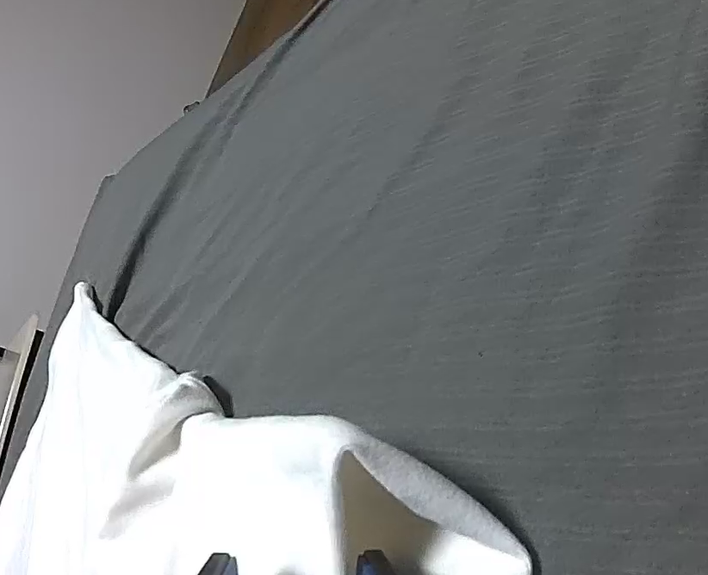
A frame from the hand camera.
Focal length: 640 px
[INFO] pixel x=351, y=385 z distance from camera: 18.4 centimeters
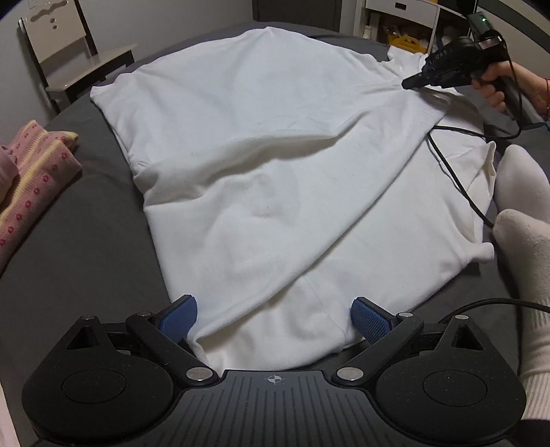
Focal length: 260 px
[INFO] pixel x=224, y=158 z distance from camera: 19.0 centimeters
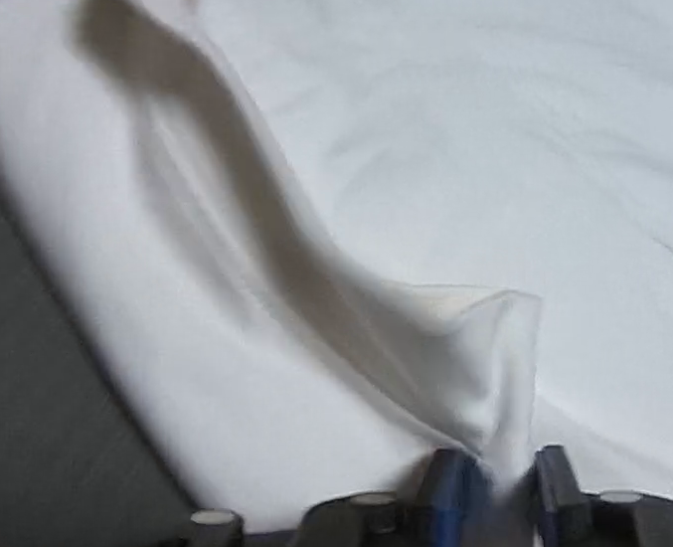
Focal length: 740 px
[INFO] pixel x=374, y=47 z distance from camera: 21.8 centimeters
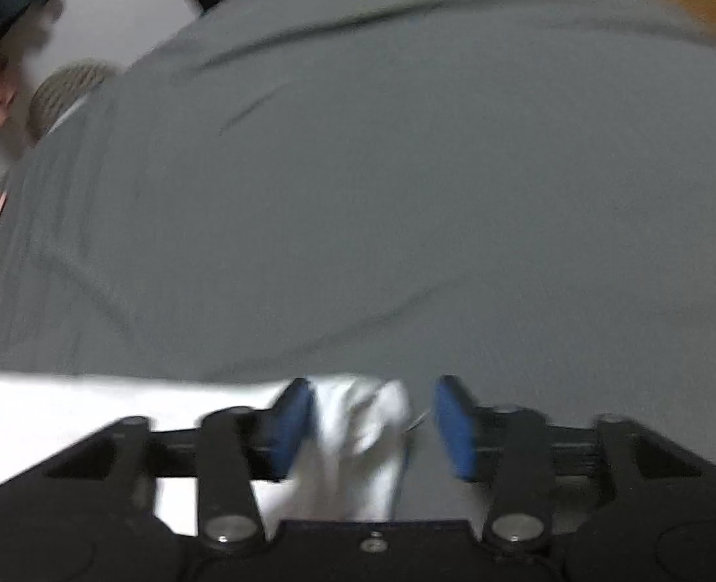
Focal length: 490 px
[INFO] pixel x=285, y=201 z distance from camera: 24.3 centimeters
